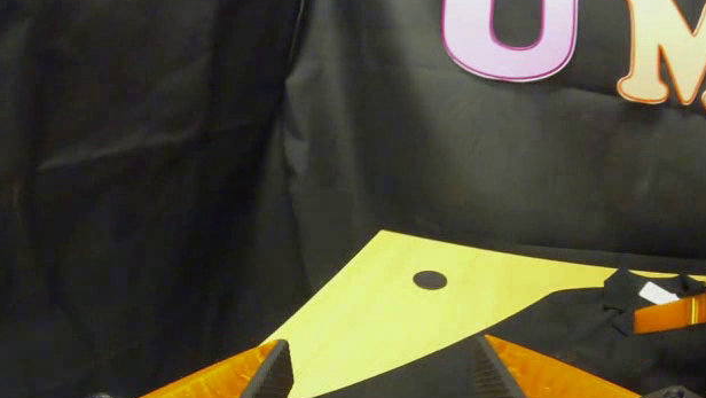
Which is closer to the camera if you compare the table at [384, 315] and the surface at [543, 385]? the surface at [543, 385]
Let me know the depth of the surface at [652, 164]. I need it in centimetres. approx. 52 cm
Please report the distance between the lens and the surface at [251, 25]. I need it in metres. approx. 0.63 m
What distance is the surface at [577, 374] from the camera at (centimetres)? approx. 9 cm
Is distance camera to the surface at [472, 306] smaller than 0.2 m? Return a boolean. false
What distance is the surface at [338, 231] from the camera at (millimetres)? approx. 917 mm
